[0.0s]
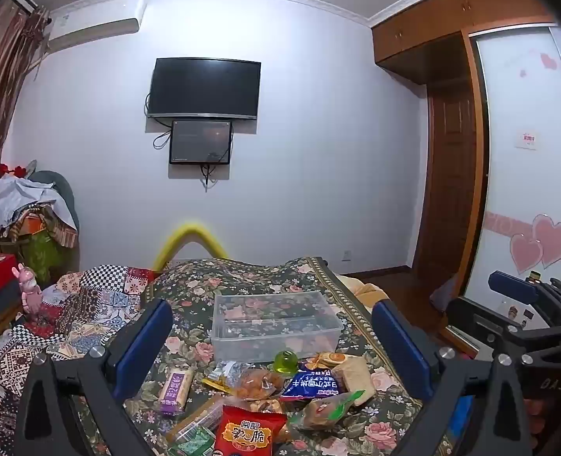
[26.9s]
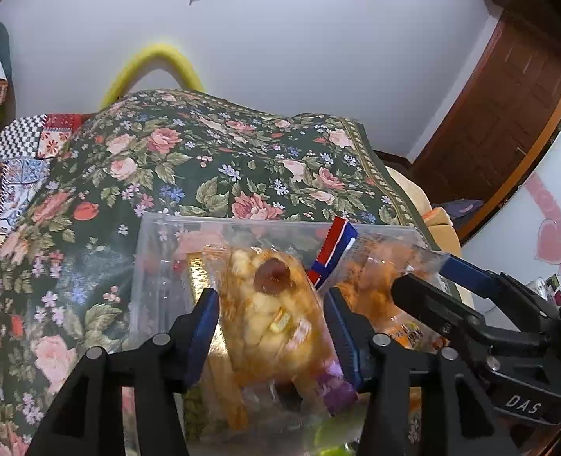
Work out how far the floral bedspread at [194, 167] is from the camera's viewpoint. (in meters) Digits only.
0.25
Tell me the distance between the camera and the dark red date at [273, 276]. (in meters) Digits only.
0.12
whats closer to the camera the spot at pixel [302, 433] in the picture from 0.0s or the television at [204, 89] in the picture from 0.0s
spot at pixel [302, 433] in the picture from 0.0s
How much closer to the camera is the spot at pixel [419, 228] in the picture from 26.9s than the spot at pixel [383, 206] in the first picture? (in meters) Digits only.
1.70
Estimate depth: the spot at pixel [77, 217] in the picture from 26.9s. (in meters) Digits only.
0.17
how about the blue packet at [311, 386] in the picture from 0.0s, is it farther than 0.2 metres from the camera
Yes.
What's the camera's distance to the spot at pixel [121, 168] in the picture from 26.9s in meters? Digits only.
0.22
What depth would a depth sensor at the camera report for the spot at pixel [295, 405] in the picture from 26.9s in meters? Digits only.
0.11
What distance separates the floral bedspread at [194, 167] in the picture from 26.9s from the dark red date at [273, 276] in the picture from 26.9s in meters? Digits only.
0.18
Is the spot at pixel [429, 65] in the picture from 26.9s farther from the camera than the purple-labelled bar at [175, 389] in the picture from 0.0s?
Yes.
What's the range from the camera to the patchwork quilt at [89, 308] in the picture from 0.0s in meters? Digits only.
0.71
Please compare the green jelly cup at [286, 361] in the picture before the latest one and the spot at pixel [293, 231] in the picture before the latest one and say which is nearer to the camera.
green jelly cup at [286, 361] in the picture before the latest one
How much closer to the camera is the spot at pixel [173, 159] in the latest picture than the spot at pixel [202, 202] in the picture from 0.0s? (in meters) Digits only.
1.30
